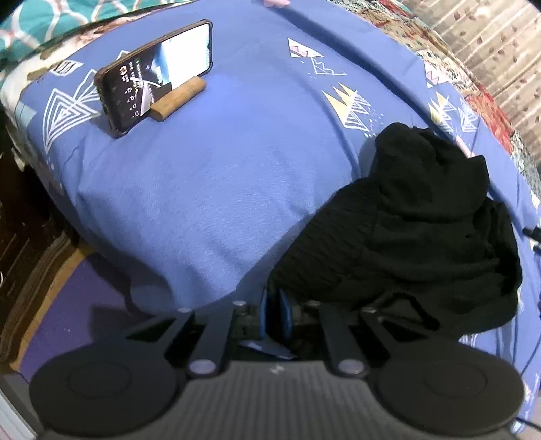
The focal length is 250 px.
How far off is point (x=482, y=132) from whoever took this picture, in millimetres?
489 millimetres
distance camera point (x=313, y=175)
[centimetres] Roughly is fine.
27 centimetres
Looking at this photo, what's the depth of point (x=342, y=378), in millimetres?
53 millimetres
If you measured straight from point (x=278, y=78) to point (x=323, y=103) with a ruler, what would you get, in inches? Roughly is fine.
3 inches
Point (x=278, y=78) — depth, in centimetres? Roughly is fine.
32 centimetres
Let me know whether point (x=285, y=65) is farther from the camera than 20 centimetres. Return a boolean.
true
